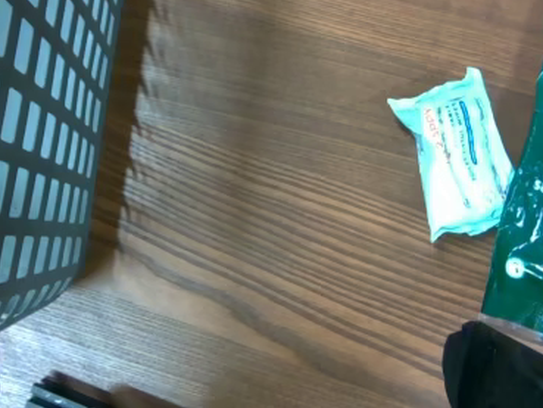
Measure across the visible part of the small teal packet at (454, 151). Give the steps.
Actual size ~ 11.4 cm
Edges: (435, 88), (480, 231)
Size in pixels = sqrt((480 - 435)**2 + (231 - 88)**2) = 150 px
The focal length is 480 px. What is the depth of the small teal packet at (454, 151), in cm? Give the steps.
Depth = focal length * actual size / size in pixels = 480 * 11.4 / 150 = 36.5 cm
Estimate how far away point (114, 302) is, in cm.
40.8
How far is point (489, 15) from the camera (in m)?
0.409
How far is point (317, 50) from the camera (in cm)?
42.2
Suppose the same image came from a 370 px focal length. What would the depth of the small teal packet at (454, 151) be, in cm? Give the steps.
Depth = focal length * actual size / size in pixels = 370 * 11.4 / 150 = 28.1 cm
